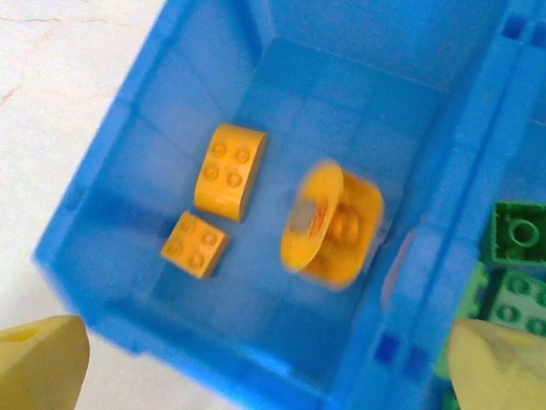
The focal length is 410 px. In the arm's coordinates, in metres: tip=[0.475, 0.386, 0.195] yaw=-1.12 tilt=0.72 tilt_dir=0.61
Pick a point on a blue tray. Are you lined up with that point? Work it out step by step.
Blue tray: at (245, 1)
Spot straight below the gripper: (305, 307)
Error right in the image ≈ -0.028 m
Error up in the image ≈ 0.175 m
Image right, in the arm's axes = (cos(yaw), sin(yaw)) = (cos(-1.12), sin(-1.12)) = (0.436, -0.900)
Image up, in the arm's axes = (-sin(yaw), cos(yaw)) = (0.900, 0.436)
Move = error right · image right + error up · image up = -0.028 · (0.436, -0.900) + 0.175 · (0.900, 0.436) = (0.145, 0.101) m
Goal = tip + move = (0.475, 0.386) + (0.145, 0.101) = (0.620, 0.487) m
Distance to move = √(0.145² + 0.101²) = 0.177 m
Lined up (within 0.02 m)? 0.177 ≥ 0.02, so no
